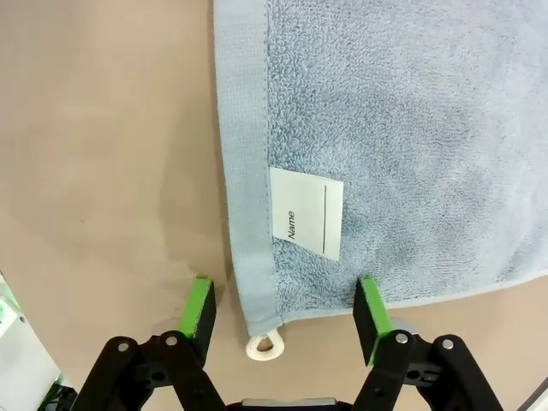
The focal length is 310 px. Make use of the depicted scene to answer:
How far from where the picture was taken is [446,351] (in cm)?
8.6

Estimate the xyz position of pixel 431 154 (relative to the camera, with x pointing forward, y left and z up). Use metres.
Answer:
(0.123, -0.069, 0.025)

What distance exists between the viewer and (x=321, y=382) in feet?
0.62

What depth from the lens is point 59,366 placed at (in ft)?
0.59

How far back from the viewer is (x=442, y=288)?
0.16 m

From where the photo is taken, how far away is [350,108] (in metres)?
0.11

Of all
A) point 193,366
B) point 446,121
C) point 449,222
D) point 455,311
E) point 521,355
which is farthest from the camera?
point 521,355

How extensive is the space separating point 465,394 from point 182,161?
131 millimetres

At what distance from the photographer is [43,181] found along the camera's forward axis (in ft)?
0.39

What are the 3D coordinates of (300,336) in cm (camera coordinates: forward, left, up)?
(16.7, -1.5, -7.2)

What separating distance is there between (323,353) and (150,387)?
114 millimetres

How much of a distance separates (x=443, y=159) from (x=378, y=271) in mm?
64

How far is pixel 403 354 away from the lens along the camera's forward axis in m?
0.09

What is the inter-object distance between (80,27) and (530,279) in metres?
0.30

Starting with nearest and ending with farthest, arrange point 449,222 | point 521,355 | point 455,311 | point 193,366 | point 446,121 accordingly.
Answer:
point 193,366
point 446,121
point 449,222
point 455,311
point 521,355

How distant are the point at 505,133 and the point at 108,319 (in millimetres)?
239

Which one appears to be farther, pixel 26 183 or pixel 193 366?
pixel 26 183

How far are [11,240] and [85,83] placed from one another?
4.13 inches

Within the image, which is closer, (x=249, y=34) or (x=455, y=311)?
(x=249, y=34)

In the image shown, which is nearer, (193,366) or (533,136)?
(193,366)

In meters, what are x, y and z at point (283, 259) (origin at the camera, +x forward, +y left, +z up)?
(0.142, -0.004, -0.023)

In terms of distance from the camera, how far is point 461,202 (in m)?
0.14

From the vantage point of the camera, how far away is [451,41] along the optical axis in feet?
0.33
